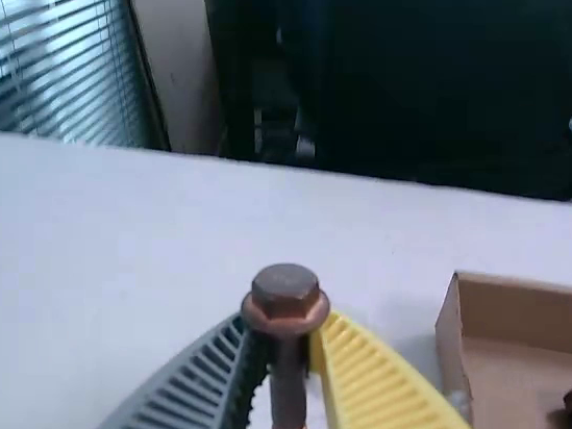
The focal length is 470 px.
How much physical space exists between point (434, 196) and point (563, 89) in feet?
0.823

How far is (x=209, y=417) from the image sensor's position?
0.088 meters

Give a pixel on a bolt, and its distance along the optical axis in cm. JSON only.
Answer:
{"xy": [284, 292], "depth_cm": 11.1}

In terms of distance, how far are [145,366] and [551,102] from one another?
0.524 m

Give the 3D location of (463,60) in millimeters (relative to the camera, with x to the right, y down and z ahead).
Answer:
(198, -172, 525)

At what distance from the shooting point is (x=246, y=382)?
98 millimetres

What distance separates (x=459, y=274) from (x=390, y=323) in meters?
0.055

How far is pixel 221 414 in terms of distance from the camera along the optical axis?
0.087 m

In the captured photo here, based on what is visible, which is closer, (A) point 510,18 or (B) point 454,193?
(B) point 454,193

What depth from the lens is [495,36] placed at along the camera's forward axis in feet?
1.639

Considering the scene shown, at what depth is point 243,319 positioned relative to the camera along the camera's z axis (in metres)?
0.114

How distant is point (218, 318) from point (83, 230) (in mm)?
126

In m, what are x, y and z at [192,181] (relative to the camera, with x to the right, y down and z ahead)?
(-0.079, -0.028, 0.403)

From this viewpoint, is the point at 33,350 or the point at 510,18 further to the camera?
the point at 510,18

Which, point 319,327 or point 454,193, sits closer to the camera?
point 319,327

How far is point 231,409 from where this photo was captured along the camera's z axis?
90 millimetres

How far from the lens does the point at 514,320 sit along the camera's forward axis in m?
0.256

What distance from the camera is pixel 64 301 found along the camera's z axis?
10.93 inches
